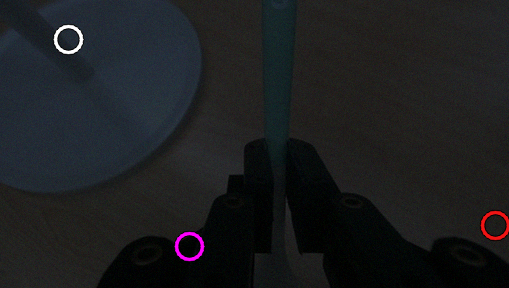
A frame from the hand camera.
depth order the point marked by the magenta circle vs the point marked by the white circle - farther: The point marked by the white circle.
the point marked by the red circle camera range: 17.2 cm.
